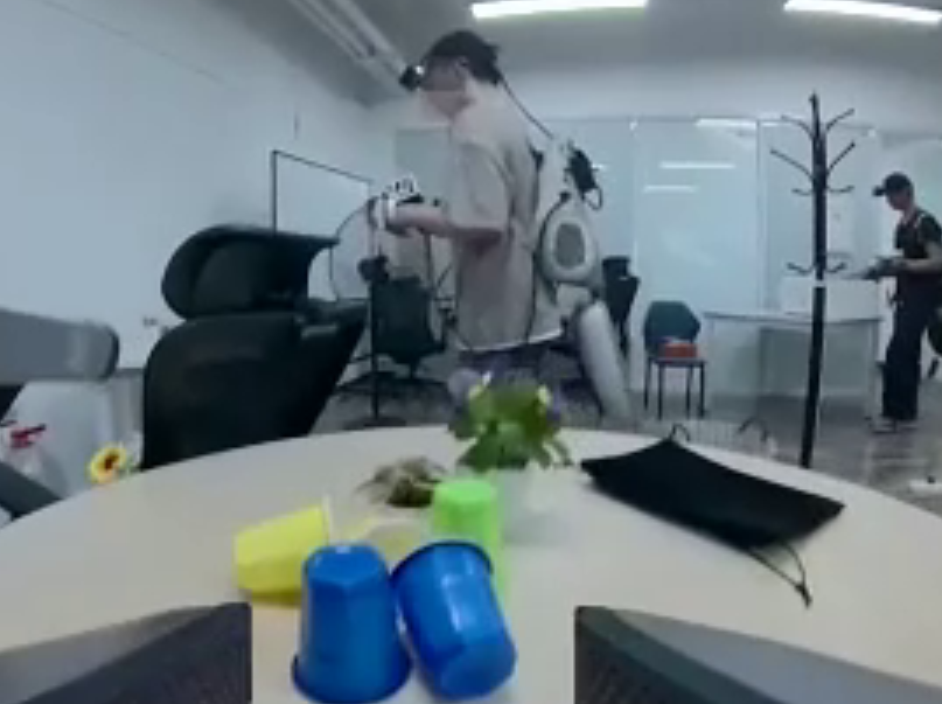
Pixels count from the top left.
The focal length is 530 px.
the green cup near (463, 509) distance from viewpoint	37 cm
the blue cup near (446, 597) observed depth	29 cm
